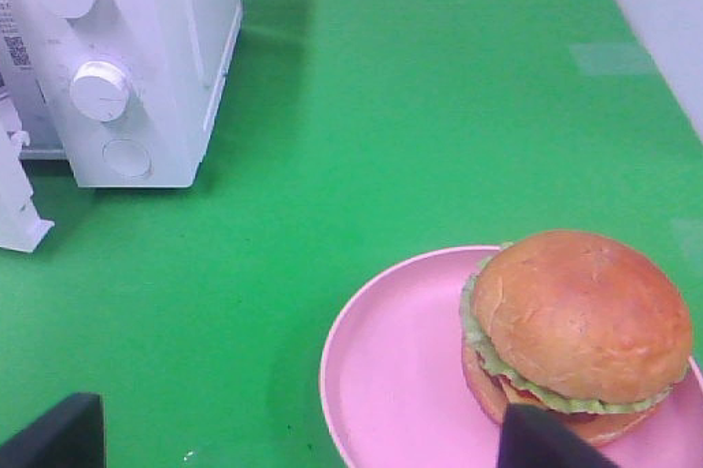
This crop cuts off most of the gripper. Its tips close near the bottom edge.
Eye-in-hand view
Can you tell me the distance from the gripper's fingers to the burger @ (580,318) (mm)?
241 mm.
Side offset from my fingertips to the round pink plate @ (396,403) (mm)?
Right: 57 mm.
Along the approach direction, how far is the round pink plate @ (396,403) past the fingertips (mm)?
245 mm.
